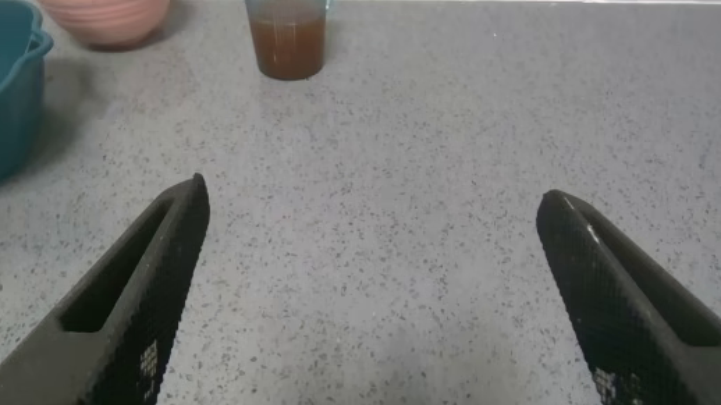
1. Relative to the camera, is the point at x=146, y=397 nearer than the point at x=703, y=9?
yes
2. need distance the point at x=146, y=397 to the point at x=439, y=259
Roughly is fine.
25 cm
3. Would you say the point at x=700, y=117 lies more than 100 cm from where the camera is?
no
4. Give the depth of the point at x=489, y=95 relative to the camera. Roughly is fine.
46 cm
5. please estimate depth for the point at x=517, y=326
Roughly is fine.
28 cm
